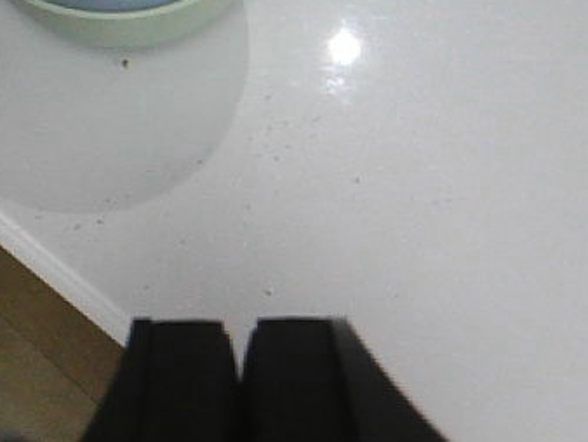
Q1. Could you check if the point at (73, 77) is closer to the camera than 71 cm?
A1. yes

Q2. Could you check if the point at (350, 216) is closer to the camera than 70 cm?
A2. yes

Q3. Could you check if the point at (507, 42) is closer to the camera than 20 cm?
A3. no

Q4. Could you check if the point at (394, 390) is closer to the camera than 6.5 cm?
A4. no

